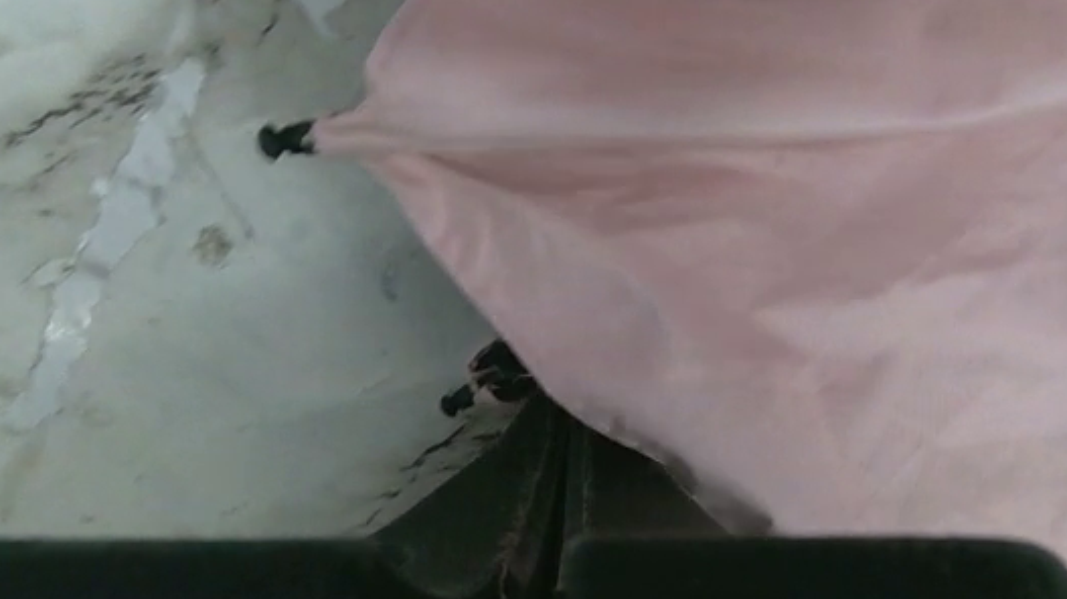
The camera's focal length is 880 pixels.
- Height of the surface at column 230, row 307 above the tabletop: 0mm.
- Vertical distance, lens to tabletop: 132mm.
